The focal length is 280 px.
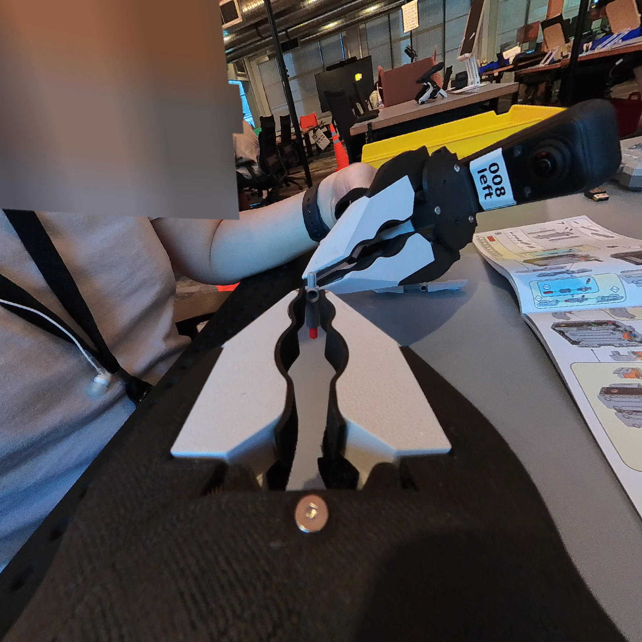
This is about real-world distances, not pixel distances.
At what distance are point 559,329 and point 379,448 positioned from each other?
21.5 centimetres

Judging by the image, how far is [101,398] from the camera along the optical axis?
0.237m

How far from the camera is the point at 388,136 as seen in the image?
1.533 metres

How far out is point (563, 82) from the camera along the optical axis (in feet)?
8.982

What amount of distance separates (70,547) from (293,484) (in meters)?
0.141

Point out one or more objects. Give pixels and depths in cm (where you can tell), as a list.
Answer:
- open instruction booklet [578,296]: 22.8 cm
- yellow bin [454,133]
- thin pale grey peg [311,279]: 15.4 cm
- grey bench [465,347]: 22.7 cm

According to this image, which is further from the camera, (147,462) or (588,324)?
(588,324)

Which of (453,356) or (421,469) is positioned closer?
(421,469)

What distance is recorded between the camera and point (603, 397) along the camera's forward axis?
0.168 meters

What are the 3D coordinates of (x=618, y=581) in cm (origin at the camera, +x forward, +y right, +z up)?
(11.5, 11.6, -10.2)

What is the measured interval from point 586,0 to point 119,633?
3.543m

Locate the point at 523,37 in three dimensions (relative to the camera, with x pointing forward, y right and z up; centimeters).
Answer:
(494.5, 354.5, 498.3)

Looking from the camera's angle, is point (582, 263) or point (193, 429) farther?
point (582, 263)

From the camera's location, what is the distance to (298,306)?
0.121 meters

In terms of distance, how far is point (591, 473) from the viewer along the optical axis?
144mm

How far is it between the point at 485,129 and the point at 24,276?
0.710m

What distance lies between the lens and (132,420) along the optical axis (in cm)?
22.1

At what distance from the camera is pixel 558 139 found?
157mm
